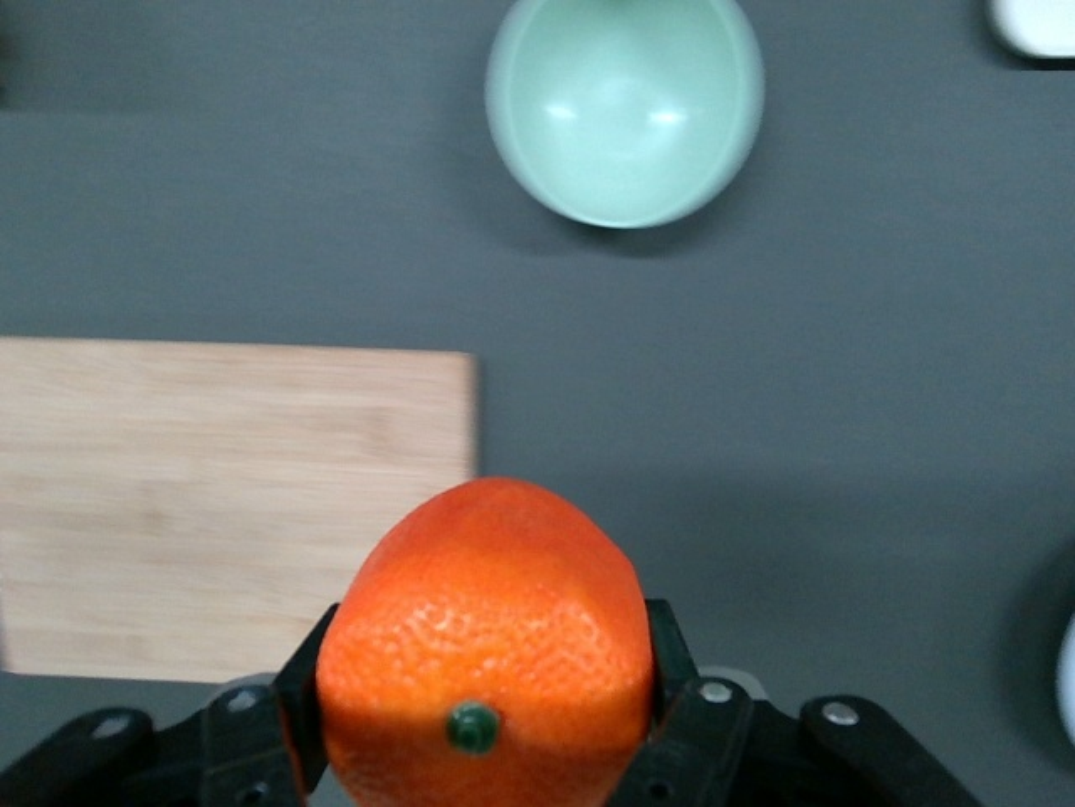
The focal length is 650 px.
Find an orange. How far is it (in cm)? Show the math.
Location: (487, 659)
Endpoints: (323, 642), (649, 642)
Span in pixels = 649 − 323 = 326 px
True span ≈ 6.4 cm
Distance = focal length × true span / span in pixels = 650 × 6.4 / 326 = 12.8 cm
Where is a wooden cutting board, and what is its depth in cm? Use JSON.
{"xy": [199, 495], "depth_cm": 42.7}
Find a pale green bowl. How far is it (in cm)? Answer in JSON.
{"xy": [625, 101], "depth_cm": 37.6}
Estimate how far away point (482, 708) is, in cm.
11.5
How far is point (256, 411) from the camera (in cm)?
41.6
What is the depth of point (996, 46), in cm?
37.7
